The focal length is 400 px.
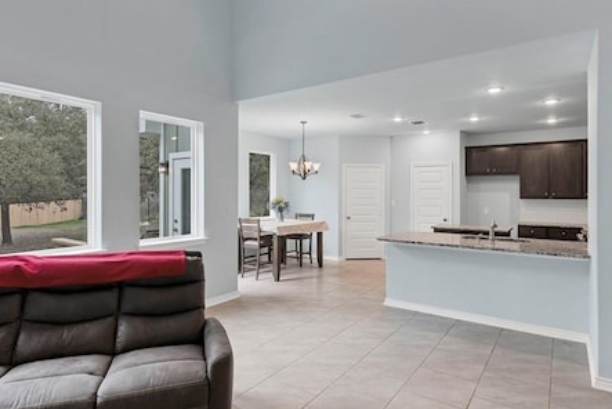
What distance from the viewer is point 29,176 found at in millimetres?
3536

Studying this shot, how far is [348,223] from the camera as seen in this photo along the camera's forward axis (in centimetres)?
848

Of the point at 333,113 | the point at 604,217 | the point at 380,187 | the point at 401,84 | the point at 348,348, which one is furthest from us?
the point at 380,187

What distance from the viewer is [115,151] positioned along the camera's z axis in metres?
4.00

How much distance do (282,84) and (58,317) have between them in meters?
3.41

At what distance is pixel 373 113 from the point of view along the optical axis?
20.4 ft

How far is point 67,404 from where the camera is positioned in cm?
185

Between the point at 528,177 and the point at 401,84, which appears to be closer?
the point at 401,84

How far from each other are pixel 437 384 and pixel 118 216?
3.29 metres

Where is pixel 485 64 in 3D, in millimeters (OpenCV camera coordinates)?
(1677, -1311, 3827)

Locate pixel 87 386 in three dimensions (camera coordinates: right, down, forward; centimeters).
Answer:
(-110, 91, 197)

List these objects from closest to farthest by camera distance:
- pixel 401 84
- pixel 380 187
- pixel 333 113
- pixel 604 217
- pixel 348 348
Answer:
pixel 604 217
pixel 348 348
pixel 401 84
pixel 333 113
pixel 380 187

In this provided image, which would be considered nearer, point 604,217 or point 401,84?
point 604,217

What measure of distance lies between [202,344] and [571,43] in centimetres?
364

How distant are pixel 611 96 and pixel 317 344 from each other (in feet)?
9.77

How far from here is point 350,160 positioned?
842 centimetres

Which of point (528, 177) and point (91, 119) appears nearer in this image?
point (91, 119)

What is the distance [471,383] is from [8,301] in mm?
3155

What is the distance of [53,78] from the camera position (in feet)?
11.5

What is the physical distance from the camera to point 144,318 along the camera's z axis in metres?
2.63

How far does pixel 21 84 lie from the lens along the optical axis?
3.30m

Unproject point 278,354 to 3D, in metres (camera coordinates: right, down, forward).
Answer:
(-0.24, 1.29, 3.43)

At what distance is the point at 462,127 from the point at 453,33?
4.09 meters
